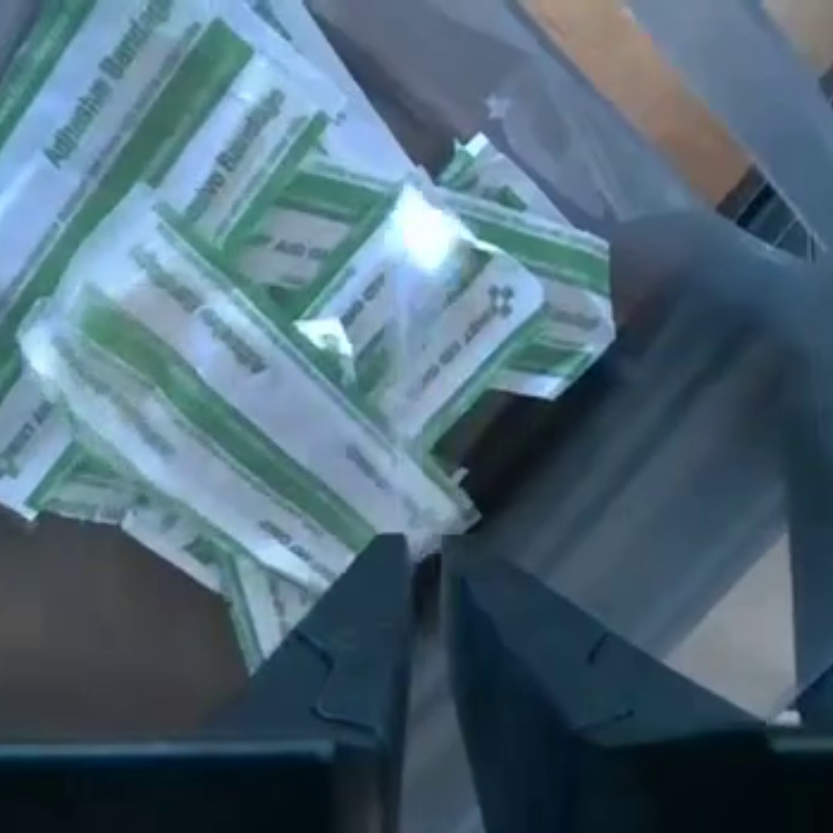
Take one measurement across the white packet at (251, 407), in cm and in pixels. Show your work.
Actual span ≈ 3.6 cm
Endpoints: (165, 496), (308, 349)
Apparent span = √((308 − 165)² + (496 − 349)²) = 205 px
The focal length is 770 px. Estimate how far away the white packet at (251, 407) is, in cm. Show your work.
Depth = focal length × actual span / apparent span = 770 × 3.6 / 205 = 13.5 cm
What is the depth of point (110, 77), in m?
0.118
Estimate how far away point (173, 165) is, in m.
0.123
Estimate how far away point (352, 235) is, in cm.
13.2
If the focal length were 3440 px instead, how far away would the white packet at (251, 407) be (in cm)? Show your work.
Depth = focal length × actual span / apparent span = 3440 × 3.6 / 205 = 60.4 cm
